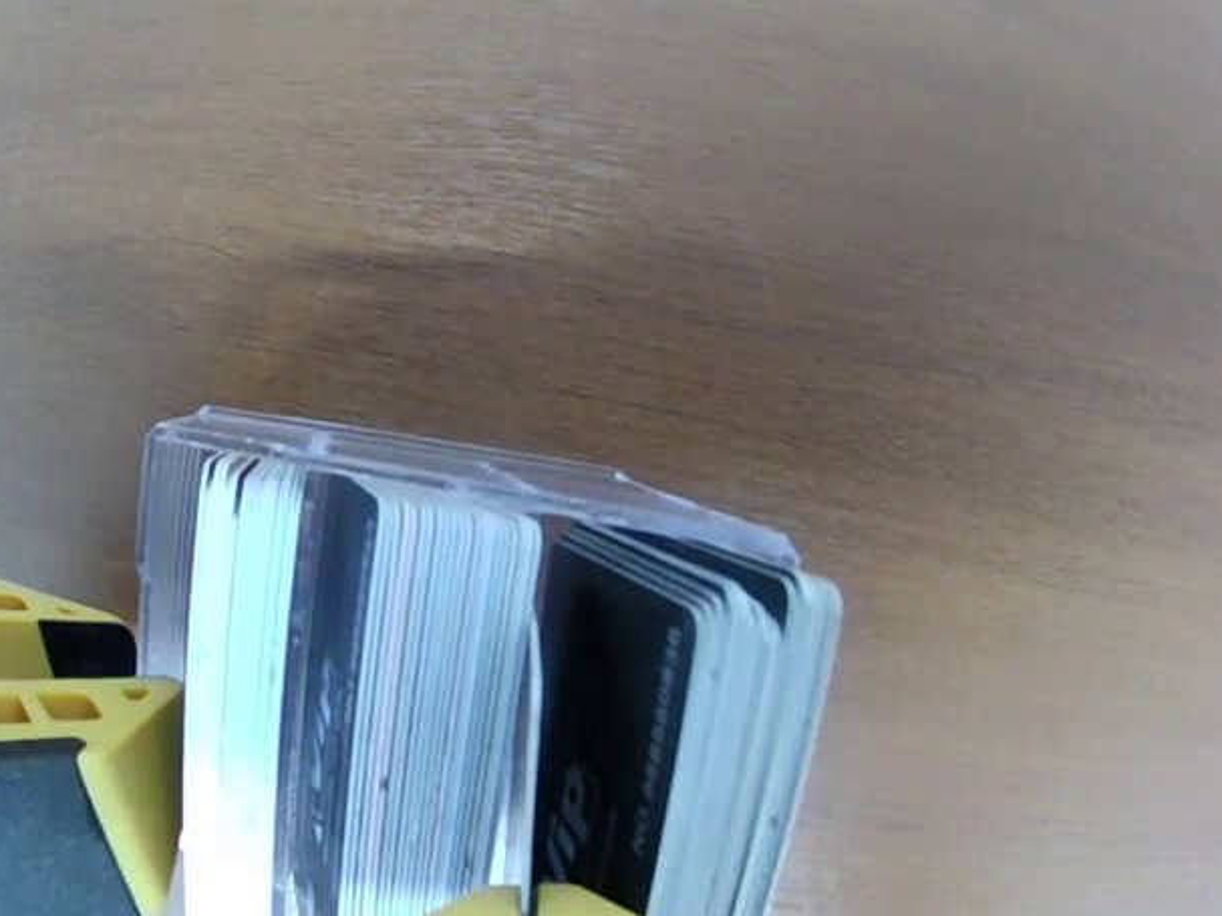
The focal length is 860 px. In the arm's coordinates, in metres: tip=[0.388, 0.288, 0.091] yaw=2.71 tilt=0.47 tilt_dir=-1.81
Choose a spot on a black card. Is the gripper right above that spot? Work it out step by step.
Black card: at (611, 731)
Going straight down, the gripper lands at: (582, 857)
Error right in the image ≈ 0.004 m
Error up in the image ≈ 0.018 m
Image right, in the arm's axes = (cos(yaw), sin(yaw)) = (cos(2.71), sin(2.71)) = (-0.908, 0.418)
Image up, in the arm's axes = (-sin(yaw), cos(yaw)) = (-0.418, -0.908)
Move = error right · image right + error up · image up = 0.004 · (-0.908, 0.418) + 0.018 · (-0.418, -0.908) = (-0.011, -0.015) m
New position = tip + move = (0.388, 0.288) + (-0.011, -0.015) = (0.377, 0.273) m
Distance to move = √((-0.011)² + (-0.015)²) = 0.019 m
Lined up (within 0.02 m)? 0.019 < 0.02, so yes
